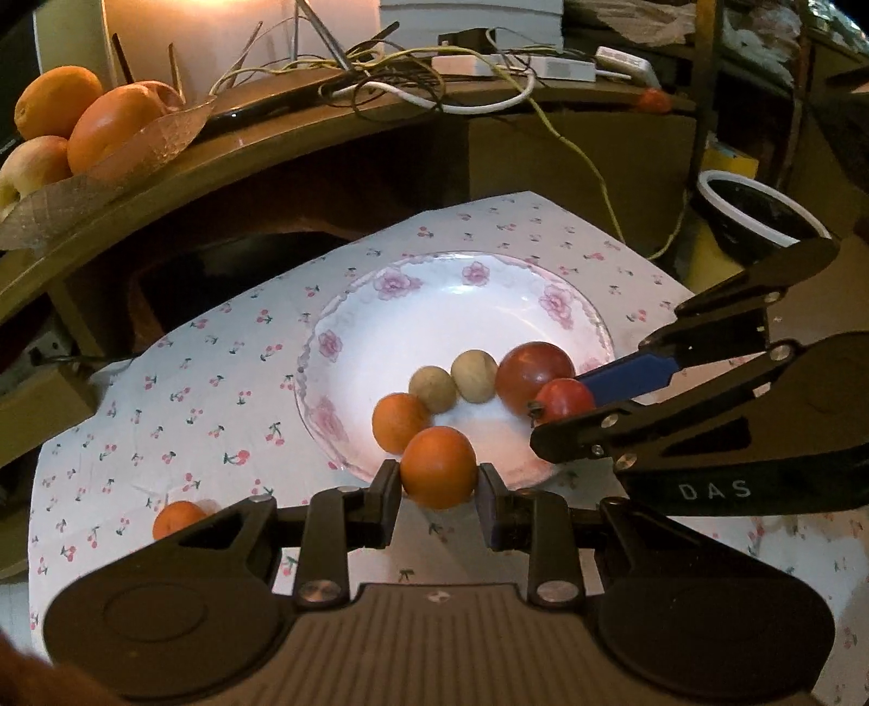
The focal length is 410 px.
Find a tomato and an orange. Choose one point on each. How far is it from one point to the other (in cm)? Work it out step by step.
Tomato: pixel (562, 398), depth ≈ 16.0 cm
Orange: pixel (439, 461), depth ≈ 14.5 cm
Offset across the image ≈ 5.5 cm
Depth offset = 16.0 - 14.5 = 1.5 cm
Straight-line distance = √(offset across the image² + depth offset²) = √(5.5² + 1.5²) = 5.7 cm
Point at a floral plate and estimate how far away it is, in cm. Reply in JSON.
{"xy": [411, 315], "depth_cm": 27.4}
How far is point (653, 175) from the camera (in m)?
0.479
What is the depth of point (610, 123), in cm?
39.5
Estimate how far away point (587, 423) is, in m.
0.140
